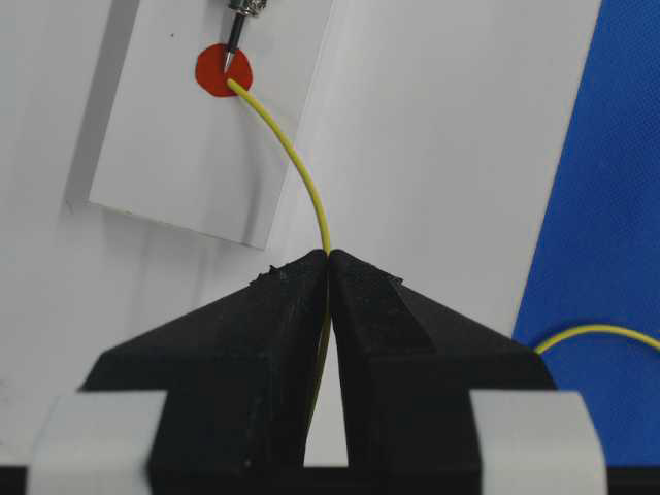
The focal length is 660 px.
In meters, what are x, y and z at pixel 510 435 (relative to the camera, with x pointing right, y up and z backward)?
(0.019, -0.019, -0.065)

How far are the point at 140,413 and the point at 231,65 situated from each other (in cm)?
14.2

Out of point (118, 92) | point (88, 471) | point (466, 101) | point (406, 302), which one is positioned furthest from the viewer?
point (466, 101)

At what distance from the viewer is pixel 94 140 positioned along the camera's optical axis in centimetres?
20.7

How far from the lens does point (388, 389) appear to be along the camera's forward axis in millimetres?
71

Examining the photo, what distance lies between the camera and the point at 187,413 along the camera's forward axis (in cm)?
6.7

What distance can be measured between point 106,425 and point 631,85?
0.725 feet

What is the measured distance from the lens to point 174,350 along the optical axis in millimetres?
78

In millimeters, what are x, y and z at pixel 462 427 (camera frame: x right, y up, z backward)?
(15, -19, -66)

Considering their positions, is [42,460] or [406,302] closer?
[42,460]

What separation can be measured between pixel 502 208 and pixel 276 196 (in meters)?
0.080

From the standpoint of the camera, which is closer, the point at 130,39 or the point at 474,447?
the point at 474,447

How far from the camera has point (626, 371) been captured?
24.3cm

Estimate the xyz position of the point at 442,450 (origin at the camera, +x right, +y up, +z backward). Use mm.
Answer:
(12, -20, -64)

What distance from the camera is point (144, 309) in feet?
0.699

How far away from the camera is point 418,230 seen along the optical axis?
0.222 meters

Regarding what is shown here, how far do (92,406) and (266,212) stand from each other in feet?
0.431

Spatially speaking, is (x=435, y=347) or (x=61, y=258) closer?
(x=435, y=347)

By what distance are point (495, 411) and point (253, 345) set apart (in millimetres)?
29

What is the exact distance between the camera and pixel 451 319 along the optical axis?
9.7 centimetres

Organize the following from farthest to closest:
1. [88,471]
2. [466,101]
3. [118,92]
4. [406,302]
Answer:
1. [466,101]
2. [118,92]
3. [406,302]
4. [88,471]

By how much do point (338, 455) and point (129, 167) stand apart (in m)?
0.121

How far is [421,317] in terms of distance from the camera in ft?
0.323
